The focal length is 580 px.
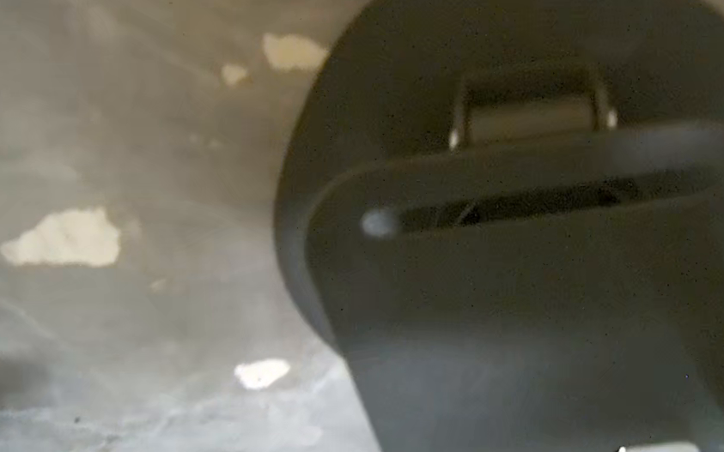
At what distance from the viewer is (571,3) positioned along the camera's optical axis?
0.07 m

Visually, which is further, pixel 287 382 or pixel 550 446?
pixel 287 382

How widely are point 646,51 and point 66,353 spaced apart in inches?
4.35

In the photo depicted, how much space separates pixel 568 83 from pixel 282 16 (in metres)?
0.04

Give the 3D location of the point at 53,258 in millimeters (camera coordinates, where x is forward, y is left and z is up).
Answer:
(109, 47, -4)

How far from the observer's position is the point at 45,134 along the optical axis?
9.7 centimetres

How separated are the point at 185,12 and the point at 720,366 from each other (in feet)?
0.28

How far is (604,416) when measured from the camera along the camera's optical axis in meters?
0.08

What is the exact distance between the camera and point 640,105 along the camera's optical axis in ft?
0.24

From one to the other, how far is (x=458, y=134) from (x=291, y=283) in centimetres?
4.4

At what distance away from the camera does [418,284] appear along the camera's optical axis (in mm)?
71

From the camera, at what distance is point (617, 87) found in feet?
0.24

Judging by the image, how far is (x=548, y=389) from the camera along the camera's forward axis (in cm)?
7.8

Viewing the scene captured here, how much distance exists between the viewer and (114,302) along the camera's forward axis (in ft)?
0.37

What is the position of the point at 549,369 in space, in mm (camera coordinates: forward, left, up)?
(76, -26, -18)

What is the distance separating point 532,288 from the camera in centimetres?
6.9

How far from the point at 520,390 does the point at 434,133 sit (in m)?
0.04

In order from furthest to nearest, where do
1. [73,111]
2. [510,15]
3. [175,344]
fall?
[175,344], [73,111], [510,15]

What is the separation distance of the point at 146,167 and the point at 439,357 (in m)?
0.05

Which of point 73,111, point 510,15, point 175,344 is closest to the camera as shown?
point 510,15

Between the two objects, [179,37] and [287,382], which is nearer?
[179,37]

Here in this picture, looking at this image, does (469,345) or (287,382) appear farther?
(287,382)

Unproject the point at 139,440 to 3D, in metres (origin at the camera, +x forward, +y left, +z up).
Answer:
(0.133, 0.042, -0.040)
